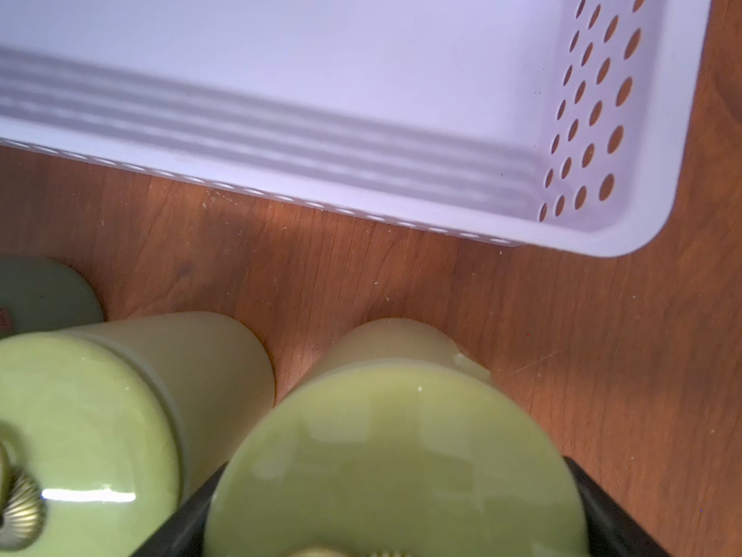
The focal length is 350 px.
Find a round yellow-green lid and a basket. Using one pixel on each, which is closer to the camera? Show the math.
Round yellow-green lid: at (395, 457), depth ≈ 6.4 cm
Basket: at (477, 110), depth ≈ 17.8 cm
Comparison: 6.4 < 17.8
Closer: round yellow-green lid
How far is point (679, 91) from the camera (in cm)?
9.9
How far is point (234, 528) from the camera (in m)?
0.064
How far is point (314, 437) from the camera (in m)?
0.065
